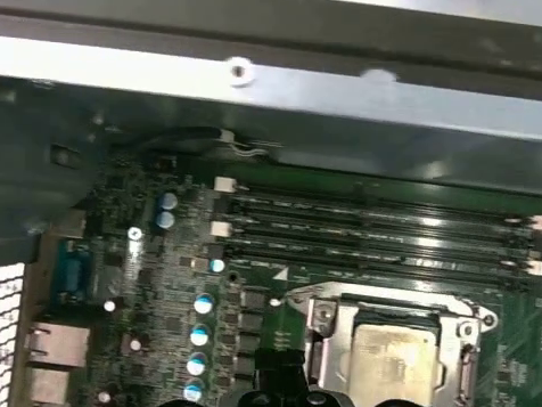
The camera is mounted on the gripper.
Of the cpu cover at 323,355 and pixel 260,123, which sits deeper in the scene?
the cpu cover at 323,355
